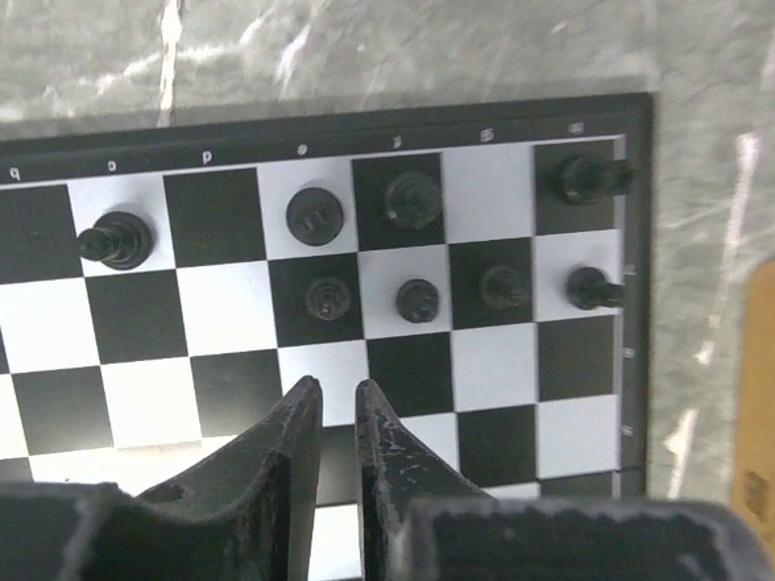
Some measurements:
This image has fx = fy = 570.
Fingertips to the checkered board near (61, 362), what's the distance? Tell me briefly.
Around 4.4 inches to the checkered board near (61, 362).
